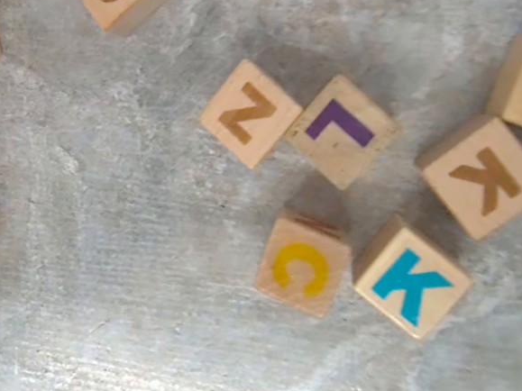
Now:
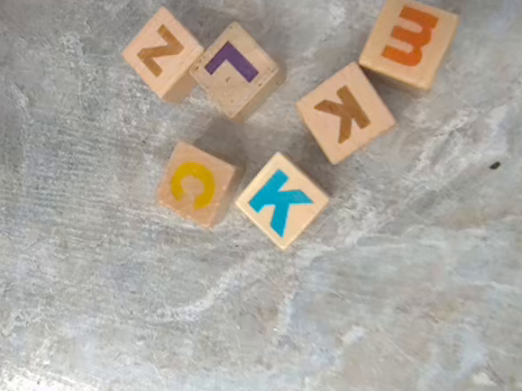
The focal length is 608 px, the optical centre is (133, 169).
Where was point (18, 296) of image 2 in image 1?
[88, 384]
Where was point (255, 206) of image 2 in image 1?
[381, 292]
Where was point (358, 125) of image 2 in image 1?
[506, 194]
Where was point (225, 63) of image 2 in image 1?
[332, 125]
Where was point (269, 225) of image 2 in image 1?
[399, 313]
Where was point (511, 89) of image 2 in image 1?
out of view
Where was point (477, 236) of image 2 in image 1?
out of view
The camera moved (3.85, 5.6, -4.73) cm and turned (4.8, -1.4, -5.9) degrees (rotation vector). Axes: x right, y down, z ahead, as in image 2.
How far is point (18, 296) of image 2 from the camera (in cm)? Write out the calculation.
Match in image 1: (88, 384)
Lens distortion: small, but non-square pixels can throw off triangulation
Depth by eye: about 34.3 cm
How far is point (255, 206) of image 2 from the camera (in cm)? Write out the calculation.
Match in image 1: (381, 292)
Lens distortion: small, but non-square pixels can throw off triangulation
Depth by eye: about 26.8 cm
